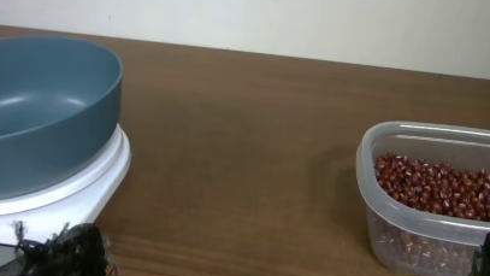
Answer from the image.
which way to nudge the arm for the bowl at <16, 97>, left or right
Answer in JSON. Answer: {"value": "left"}
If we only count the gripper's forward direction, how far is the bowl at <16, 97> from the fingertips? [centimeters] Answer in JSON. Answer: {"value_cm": 25.2}
